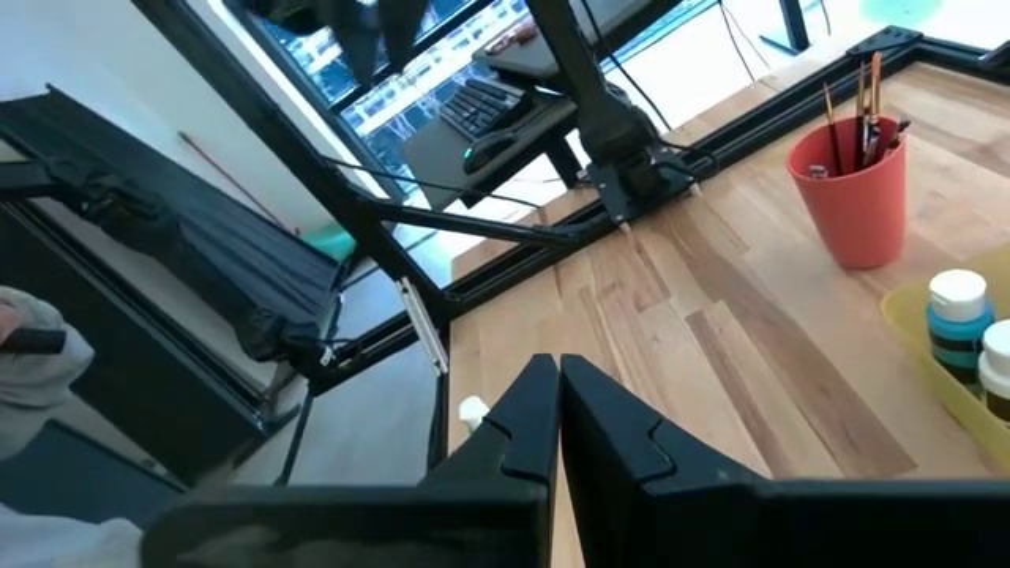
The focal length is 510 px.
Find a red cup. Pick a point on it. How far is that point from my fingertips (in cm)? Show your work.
Where the fingertips would meet: at (565, 371), depth: about 10.9 cm
Red cup: at (854, 199), depth: about 41.2 cm
Ahead = object depth - fingertip depth = 41.2 - 10.9 = 30.3 cm
Right of the fingertips: about 26.4 cm
Down from the fingertips: about -8.7 cm
Distance = sqrt(ahead^2 + right^2 + down^2) = sqrt(30.3^2 + 26.4^2 + (-8.7)^2) = 41.1 cm
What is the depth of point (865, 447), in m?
0.371
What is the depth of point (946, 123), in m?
0.542
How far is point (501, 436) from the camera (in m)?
0.068
